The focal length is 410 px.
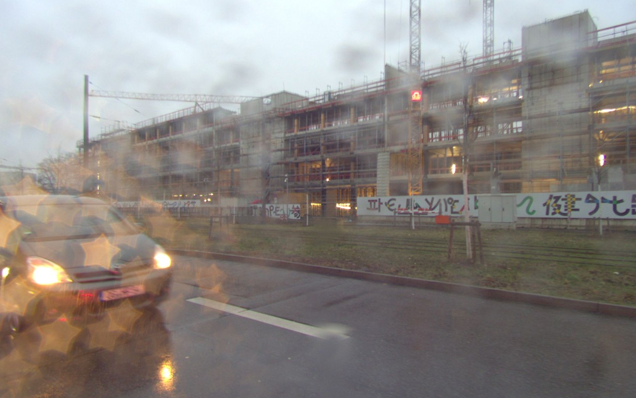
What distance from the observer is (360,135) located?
179 ft

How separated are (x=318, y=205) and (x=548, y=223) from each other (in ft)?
99.4

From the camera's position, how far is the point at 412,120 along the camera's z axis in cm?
4968

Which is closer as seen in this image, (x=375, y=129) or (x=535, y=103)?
(x=535, y=103)

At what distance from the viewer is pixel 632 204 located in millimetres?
30242

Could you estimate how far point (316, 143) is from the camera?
65.4 metres

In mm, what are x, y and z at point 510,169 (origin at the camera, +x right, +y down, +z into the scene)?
(19891, -2944, 43164)

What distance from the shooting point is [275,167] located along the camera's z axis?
209ft

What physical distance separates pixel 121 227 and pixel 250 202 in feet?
212

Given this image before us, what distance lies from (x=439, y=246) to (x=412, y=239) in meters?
4.00

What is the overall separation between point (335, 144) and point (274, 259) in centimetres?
4652

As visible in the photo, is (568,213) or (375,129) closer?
(568,213)

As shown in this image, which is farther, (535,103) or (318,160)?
(318,160)

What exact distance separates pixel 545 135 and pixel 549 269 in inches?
1414

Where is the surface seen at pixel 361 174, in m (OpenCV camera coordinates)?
(5.61, -3.11, 54.00)

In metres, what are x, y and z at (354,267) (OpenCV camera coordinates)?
(0.82, 1.48, 9.35)

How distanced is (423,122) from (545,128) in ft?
43.4

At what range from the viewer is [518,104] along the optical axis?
42.5m

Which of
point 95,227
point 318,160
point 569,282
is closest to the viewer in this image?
point 95,227

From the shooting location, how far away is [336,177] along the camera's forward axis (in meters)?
69.2

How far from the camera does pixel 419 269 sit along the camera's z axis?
29.8ft

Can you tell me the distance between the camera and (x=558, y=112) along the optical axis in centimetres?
4016

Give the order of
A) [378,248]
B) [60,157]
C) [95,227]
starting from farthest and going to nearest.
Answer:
[60,157] → [378,248] → [95,227]
